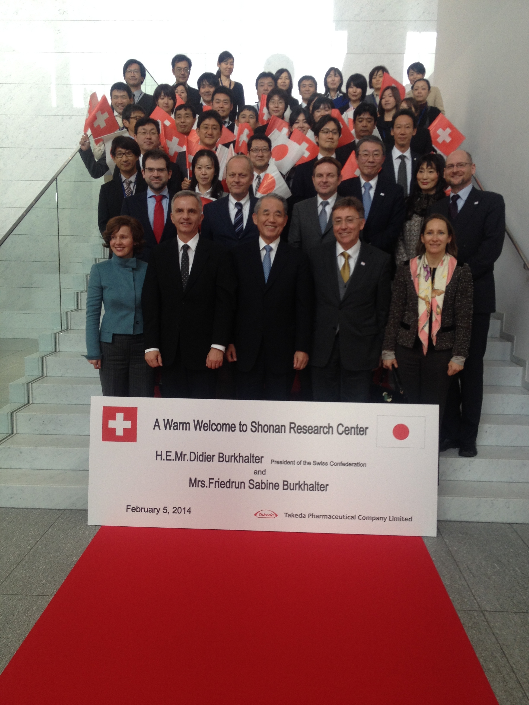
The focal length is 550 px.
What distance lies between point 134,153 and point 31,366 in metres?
1.76

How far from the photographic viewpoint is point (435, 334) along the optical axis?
3.06 meters

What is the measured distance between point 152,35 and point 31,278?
652cm

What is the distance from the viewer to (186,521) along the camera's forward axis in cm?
269

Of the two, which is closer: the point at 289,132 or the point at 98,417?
the point at 98,417

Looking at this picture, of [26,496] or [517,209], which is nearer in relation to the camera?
[26,496]

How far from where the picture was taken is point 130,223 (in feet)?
10.4

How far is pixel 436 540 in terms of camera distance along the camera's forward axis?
293 cm

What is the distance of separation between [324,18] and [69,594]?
954 centimetres

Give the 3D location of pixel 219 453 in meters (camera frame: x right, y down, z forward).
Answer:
(-0.21, 0.48, 2.64)

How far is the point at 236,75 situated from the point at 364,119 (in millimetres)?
5329

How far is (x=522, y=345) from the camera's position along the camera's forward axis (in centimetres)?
423

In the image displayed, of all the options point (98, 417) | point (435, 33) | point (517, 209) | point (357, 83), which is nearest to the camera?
point (98, 417)

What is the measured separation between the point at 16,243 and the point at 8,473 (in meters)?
1.72

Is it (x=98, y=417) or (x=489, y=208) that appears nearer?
(x=98, y=417)

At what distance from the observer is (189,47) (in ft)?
29.5

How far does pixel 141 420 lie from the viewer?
2.68 meters

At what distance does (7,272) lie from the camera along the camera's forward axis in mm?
4023

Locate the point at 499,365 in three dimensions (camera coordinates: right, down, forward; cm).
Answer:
(177, 10, 416)

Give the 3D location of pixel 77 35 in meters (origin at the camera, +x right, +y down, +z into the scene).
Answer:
(-2.99, -5.05, 8.83)

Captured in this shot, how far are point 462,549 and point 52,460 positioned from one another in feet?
8.15

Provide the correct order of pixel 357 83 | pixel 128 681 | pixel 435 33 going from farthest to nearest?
pixel 435 33 → pixel 357 83 → pixel 128 681

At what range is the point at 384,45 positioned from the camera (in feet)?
29.6
